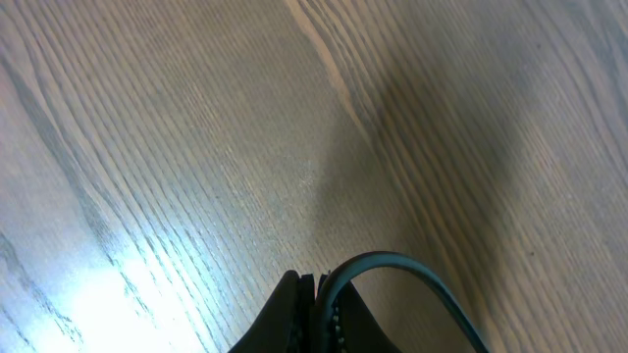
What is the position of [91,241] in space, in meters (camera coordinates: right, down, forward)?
(-0.147, 0.042, 0.206)

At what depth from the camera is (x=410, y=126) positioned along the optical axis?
252mm

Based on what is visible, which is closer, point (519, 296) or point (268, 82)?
point (268, 82)

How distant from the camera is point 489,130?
0.866 ft

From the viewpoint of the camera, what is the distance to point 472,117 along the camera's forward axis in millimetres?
262

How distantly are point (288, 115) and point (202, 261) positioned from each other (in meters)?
0.120

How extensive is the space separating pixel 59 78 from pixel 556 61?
0.394 metres

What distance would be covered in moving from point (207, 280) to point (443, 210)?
0.601 ft

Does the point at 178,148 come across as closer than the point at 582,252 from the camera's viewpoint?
Yes

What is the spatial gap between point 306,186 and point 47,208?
169mm

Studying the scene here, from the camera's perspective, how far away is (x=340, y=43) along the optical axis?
24.8 cm

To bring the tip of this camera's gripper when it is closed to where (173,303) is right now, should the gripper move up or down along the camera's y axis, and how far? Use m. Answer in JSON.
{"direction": "down", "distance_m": 0.051}

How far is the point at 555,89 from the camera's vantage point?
279 millimetres

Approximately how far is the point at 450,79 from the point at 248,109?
0.544 feet

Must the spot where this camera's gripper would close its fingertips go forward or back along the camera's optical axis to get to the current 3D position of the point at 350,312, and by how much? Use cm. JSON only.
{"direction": "back", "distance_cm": 2.6}

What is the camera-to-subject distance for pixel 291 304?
0.073 meters

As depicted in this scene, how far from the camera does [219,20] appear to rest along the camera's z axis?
0.764ft

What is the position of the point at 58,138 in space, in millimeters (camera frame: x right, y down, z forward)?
(-170, -25, 207)

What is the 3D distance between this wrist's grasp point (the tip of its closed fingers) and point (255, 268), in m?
0.138

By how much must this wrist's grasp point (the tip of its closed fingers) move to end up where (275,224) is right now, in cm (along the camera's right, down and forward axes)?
(-2.9, 0.0, 13.3)

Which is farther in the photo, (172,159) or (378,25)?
(378,25)

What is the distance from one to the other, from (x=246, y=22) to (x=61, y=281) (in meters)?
0.217

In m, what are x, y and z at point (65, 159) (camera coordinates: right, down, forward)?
(-0.165, -0.011, 0.207)

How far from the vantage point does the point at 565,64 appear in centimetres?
28.3

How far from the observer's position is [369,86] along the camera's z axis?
0.249 metres
